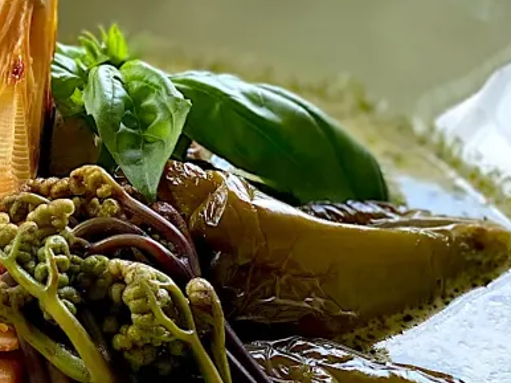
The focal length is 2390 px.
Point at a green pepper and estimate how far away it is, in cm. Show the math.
Position in the image: (330, 253)
Edges: (192, 232), (510, 264)
Size in pixels = sqrt((510 - 192)^2 + (264 - 232)^2) = 320 px
Physical size ≈ 6.1 cm
Depth = focal length * physical size / size in pixels = 2390 * 6.1 / 320 = 45.6 cm
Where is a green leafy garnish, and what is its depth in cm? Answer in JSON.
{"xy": [125, 100], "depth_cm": 43.6}
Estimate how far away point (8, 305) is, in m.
0.415
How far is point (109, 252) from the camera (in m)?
0.416
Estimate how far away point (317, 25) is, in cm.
55.8
